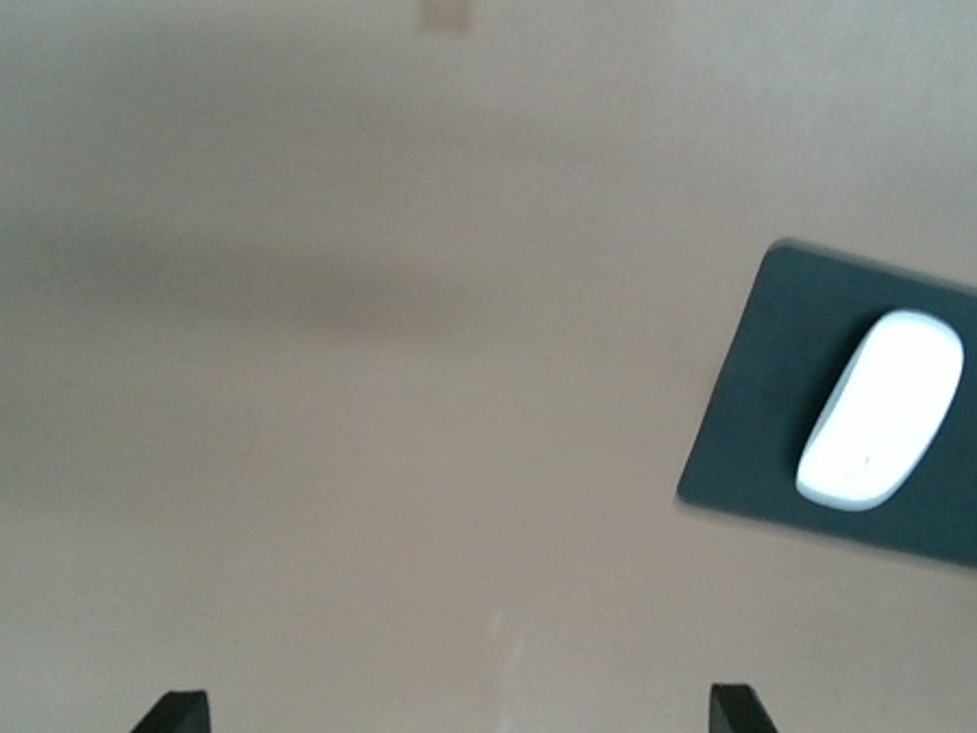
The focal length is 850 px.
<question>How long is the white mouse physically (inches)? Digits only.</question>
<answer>4.7</answer>
